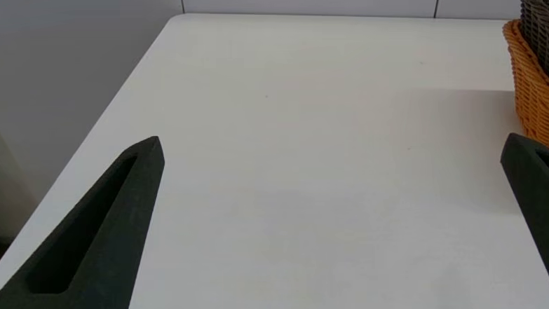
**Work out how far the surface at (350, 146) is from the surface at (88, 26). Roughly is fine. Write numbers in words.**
Fifty-three centimetres.

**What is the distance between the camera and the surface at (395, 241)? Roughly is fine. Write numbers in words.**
Thirty-six centimetres.

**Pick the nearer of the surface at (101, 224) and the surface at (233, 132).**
The surface at (101, 224).

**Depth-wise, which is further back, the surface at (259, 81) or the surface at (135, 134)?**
The surface at (259, 81).

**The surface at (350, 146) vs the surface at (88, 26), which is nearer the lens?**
The surface at (350, 146).

